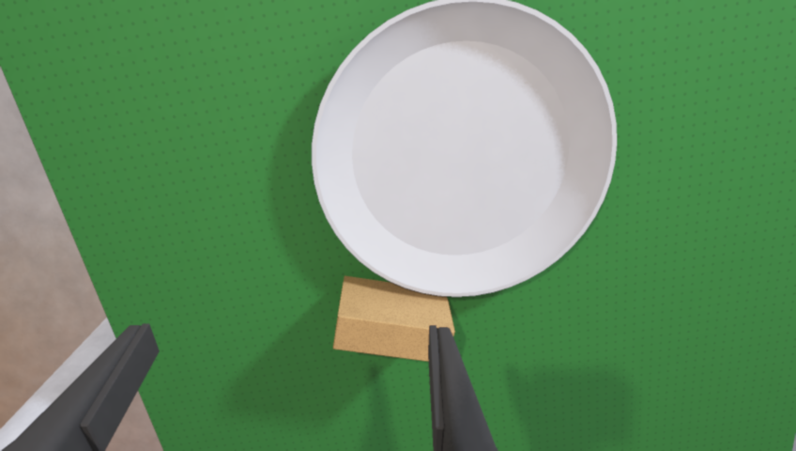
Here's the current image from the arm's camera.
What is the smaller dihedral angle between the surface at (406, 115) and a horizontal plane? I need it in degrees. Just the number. 0
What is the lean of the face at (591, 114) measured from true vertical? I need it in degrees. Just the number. 53
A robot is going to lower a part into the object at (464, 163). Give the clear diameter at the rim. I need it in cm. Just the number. 22.7
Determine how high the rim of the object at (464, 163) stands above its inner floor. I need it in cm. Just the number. 2.0
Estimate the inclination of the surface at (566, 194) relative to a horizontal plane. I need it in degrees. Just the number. 32
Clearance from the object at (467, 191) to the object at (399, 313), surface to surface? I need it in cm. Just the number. 0.7
